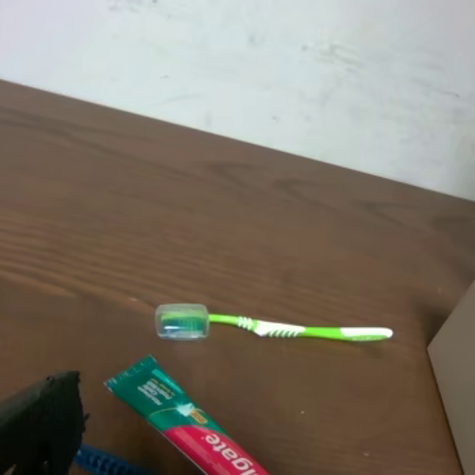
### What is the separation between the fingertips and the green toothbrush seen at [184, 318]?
The green toothbrush seen at [184, 318] lies roughly 224mm from the fingertips.

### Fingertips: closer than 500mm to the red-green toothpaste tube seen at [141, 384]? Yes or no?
Yes.

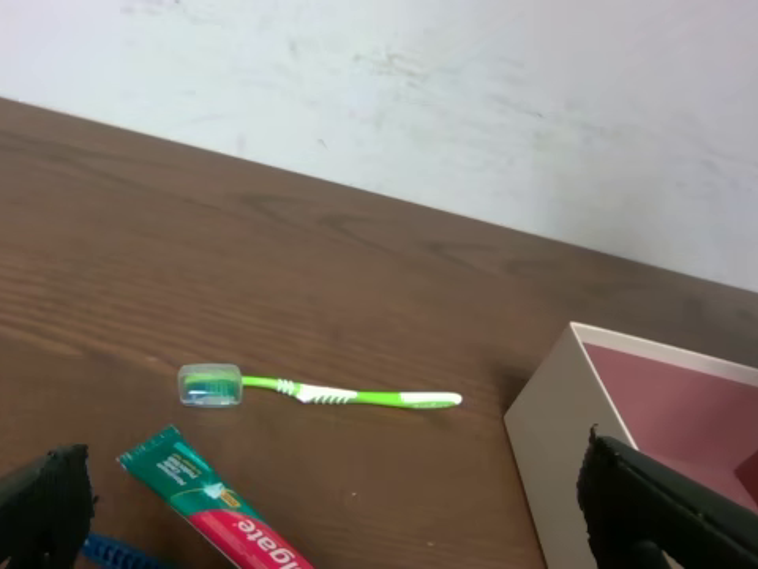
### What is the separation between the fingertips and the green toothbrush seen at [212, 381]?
The green toothbrush seen at [212, 381] lies roughly 224mm from the fingertips.

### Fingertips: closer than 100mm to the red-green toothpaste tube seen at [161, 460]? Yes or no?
No.

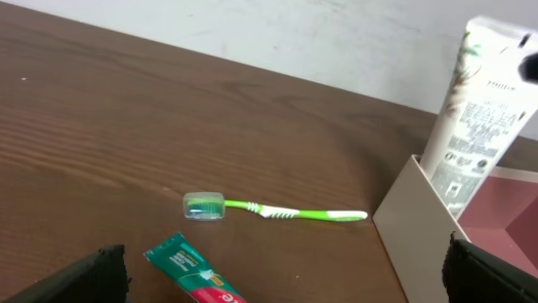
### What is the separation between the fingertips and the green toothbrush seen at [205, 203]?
The green toothbrush seen at [205, 203] lies roughly 223mm from the fingertips.

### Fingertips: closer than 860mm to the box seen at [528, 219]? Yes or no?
Yes.

